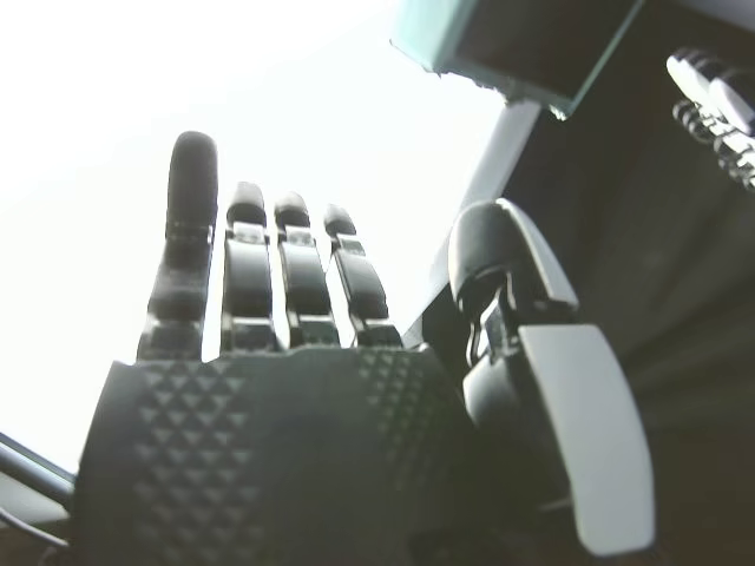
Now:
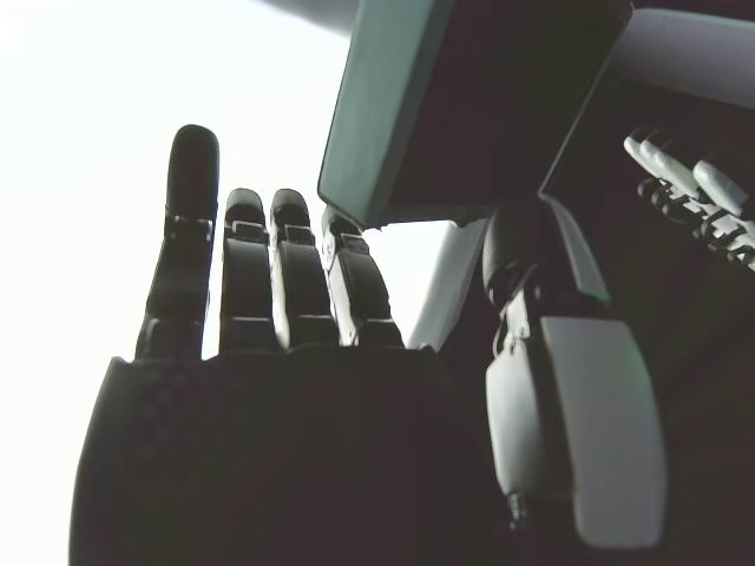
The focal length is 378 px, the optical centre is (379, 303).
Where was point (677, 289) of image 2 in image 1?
[697, 239]
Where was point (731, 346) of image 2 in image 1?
[739, 302]
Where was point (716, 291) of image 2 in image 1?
[735, 246]
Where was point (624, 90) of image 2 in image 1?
[682, 21]
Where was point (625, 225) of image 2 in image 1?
[657, 168]
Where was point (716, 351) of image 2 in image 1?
[722, 306]
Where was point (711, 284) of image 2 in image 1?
[732, 238]
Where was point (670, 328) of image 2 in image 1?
[682, 278]
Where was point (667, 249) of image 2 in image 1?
[694, 197]
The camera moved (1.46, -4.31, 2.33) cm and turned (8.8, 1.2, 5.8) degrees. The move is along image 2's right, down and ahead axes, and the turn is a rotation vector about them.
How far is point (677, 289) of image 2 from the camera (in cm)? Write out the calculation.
Same point in image 1: (697, 239)
Lens distortion: too large to triangulate
Depth by eye ~ 62.1 cm
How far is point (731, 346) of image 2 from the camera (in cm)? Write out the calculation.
Same point in image 1: (739, 302)
Lens distortion: too large to triangulate
Depth by eye ~ 62.4 cm
